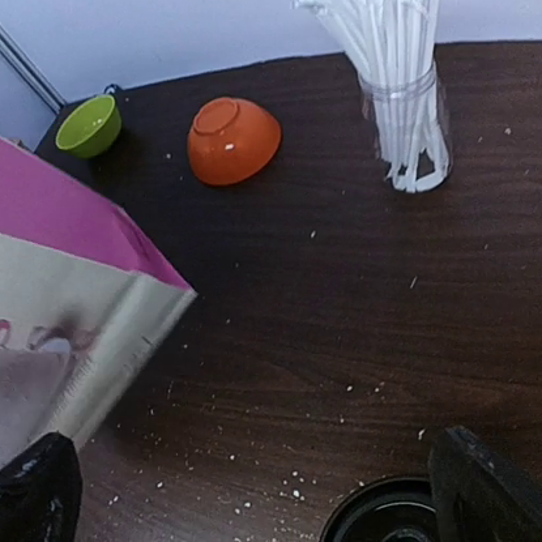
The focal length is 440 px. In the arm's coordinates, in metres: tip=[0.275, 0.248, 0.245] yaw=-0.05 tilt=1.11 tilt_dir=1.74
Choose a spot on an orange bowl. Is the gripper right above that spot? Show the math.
Orange bowl: pixel (234, 137)
Where the gripper would land: (387, 488)
Offset right in the picture ≈ -0.101 m
Offset up in the picture ≈ 0.352 m
Picture right, in the arm's axes = (cos(yaw), sin(yaw)) = (cos(-0.05), sin(-0.05)) = (0.999, -0.050)
Picture up, in the arm's axes = (-sin(yaw), cos(yaw)) = (0.050, 0.999)
Move = offset right × picture right + offset up × picture up = -0.101 × (0.999, -0.050) + 0.352 × (0.050, 0.999) = (-0.083, 0.357) m
Goal = tip + move = (0.275, 0.248) + (-0.083, 0.357) = (0.192, 0.605) m
Length of the move = √((-0.083)² + 0.357²) = 0.367 m
Lined up (within 0.02 m)? 0.367 ≥ 0.02, so no
